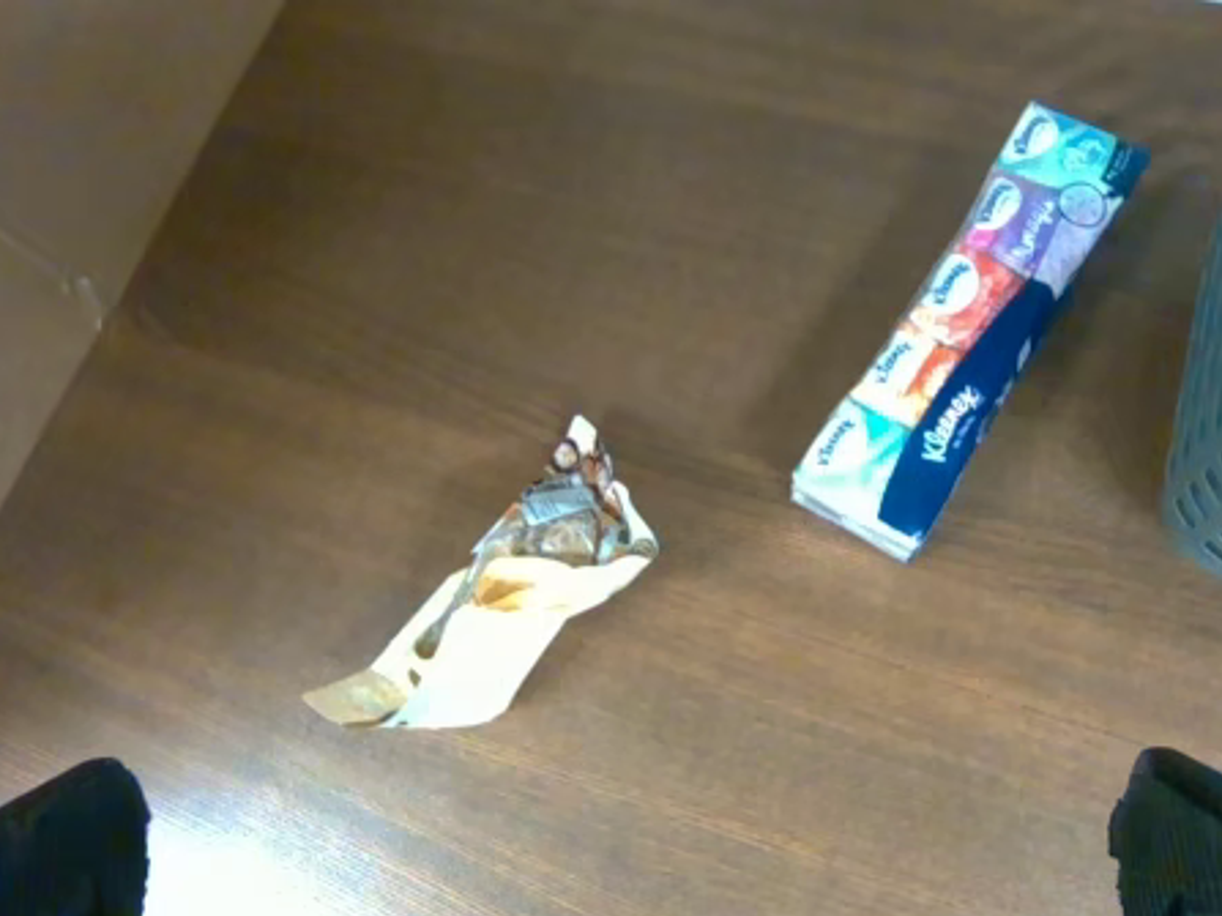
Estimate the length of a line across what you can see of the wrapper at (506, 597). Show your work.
Actual size: about 17.1 cm
Edge pixels: (381, 726), (620, 482)
Size in the image = sqrt((620 - 381)^2 + (726 - 482)^2) = 342 px
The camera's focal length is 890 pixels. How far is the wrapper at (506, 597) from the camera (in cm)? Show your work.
Depth = focal length * actual size / size in the image = 890 * 17.1 / 342 = 44.5 cm
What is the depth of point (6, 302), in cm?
54.8
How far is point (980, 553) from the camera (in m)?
0.49
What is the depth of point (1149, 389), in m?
0.51
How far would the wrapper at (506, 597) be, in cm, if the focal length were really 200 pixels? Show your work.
Depth = focal length * actual size / size in the image = 200 * 17.1 / 342 = 10.0 cm
